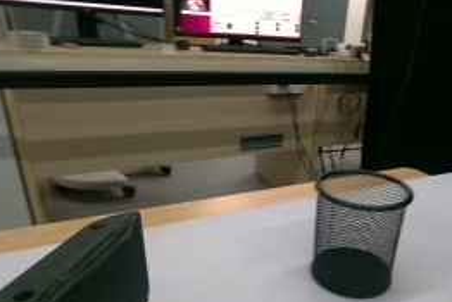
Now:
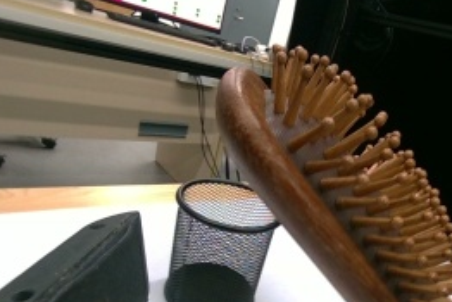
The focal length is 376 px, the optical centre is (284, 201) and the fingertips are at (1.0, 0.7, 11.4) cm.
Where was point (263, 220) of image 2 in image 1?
[396, 198]
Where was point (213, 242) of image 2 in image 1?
[353, 223]
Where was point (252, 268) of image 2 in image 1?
[388, 244]
